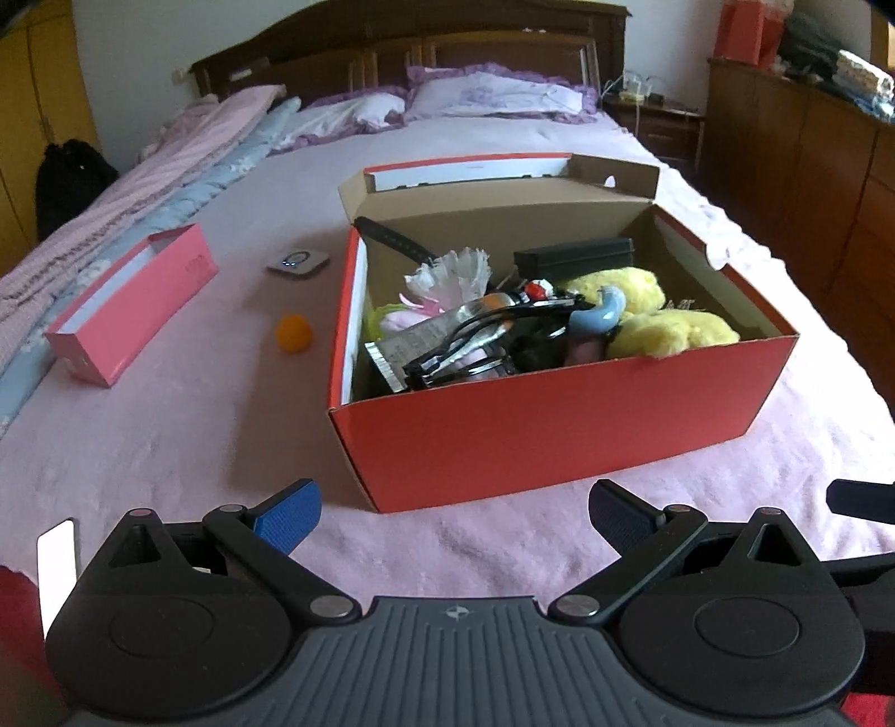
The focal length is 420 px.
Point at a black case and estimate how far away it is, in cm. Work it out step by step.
Position in the image: (576, 260)
Opposite edges: (572, 242), (577, 277)
Size in the image = √((577 - 572)² + (277 - 242)²) = 35 px
Real size ≈ 2.9 cm
Depth = focal length × real size / size in the image = 420 × 2.9 / 35 = 34.8 cm
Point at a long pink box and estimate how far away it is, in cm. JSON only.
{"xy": [134, 302], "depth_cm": 45.1}
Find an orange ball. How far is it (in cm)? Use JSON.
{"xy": [293, 333], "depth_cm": 41.9}
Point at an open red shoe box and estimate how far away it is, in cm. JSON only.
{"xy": [559, 425], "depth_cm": 25.4}
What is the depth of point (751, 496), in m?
0.273
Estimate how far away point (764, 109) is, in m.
1.064
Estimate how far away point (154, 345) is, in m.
0.479
